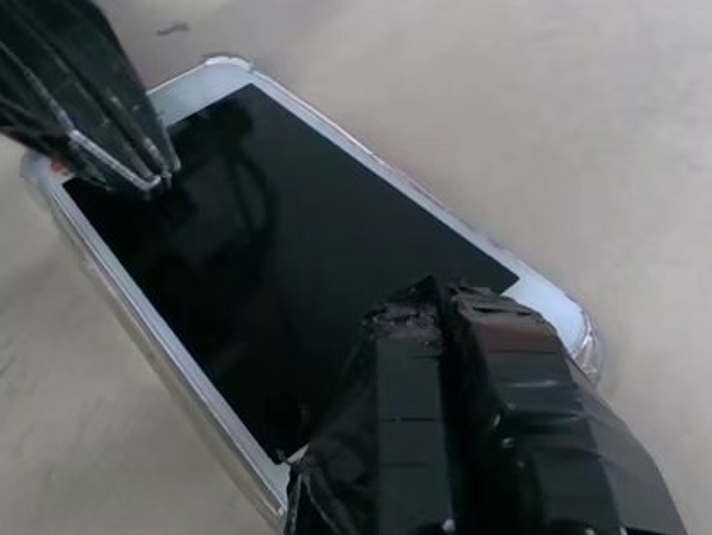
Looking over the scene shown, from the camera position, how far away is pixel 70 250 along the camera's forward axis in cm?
13.3

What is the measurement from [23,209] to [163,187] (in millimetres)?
37

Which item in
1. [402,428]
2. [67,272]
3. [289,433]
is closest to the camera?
[402,428]

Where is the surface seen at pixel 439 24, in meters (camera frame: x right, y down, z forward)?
(0.021, -0.060, 0.164)

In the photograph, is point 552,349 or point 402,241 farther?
point 402,241

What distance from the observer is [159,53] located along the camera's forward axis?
17.2 centimetres

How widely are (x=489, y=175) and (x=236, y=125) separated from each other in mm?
54

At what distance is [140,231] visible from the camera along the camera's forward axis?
0.416 feet

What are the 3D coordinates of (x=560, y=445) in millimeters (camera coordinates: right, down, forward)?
(18, 16, 60)

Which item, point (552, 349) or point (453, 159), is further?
point (453, 159)

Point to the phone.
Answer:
[303,252]

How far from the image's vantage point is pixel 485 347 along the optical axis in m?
0.072

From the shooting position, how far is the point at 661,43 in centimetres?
14.8

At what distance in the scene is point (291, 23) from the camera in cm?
17.4

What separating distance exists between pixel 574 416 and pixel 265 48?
5.19 inches

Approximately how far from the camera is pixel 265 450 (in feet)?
0.331

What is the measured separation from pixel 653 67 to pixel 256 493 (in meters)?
0.119

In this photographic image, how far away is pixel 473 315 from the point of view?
7.9 centimetres
